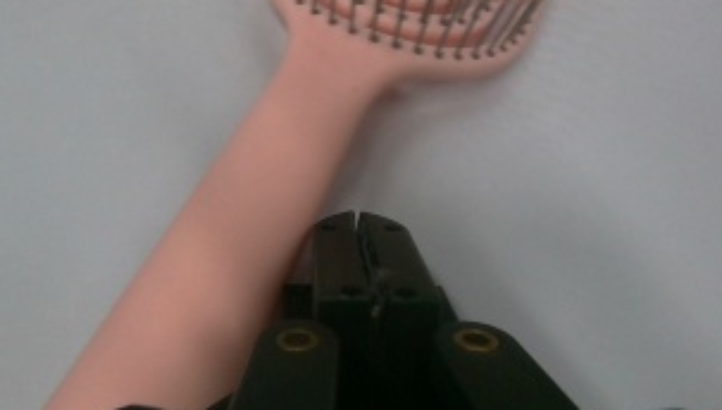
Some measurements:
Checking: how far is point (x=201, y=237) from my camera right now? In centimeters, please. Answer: 8.4cm
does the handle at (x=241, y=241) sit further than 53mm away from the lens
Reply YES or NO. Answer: YES
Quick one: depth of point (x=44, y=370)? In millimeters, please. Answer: 99mm
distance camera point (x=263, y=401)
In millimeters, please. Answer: 53mm
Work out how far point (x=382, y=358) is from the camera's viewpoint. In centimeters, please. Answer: 7.0cm
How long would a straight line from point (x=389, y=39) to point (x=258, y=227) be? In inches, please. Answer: 2.0in
